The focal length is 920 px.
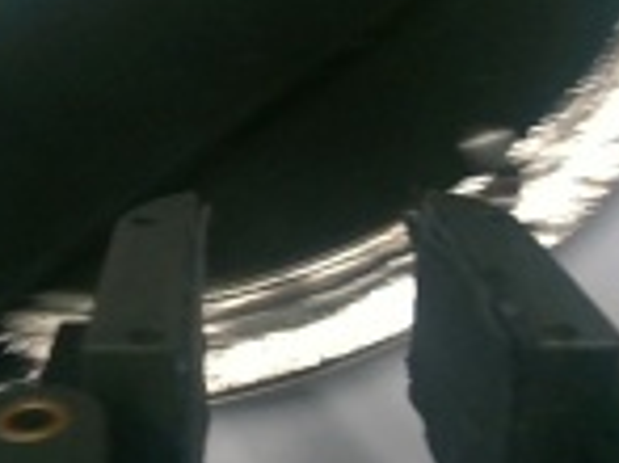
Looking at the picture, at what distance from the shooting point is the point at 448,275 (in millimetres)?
84

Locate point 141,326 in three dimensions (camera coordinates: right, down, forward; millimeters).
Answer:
(-13, 7, 71)

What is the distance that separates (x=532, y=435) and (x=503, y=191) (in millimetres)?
75

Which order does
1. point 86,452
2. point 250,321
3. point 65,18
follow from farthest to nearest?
point 65,18
point 250,321
point 86,452

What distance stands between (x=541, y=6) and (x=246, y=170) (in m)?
0.062

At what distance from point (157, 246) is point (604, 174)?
0.089 meters

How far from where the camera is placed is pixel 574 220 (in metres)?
0.145

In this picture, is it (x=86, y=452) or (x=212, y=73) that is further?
(x=212, y=73)

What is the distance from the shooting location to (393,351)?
138 millimetres

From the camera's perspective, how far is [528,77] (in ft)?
0.521

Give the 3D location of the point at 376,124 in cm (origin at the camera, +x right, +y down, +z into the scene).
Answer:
(1.1, -1.8, 15.5)

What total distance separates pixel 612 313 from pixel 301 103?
2.39 inches

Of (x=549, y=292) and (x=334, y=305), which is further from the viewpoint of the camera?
(x=334, y=305)

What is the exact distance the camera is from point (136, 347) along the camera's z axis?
0.224 ft

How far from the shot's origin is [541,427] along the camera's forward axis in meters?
0.071

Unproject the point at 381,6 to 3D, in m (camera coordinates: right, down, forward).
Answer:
(0.013, -0.041, 0.166)

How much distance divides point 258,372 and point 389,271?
0.025 m

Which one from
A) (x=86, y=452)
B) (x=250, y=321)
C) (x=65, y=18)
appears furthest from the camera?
(x=65, y=18)

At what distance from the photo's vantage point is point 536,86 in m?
0.157

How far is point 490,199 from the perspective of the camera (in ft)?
0.462

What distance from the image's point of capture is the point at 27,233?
0.410 ft
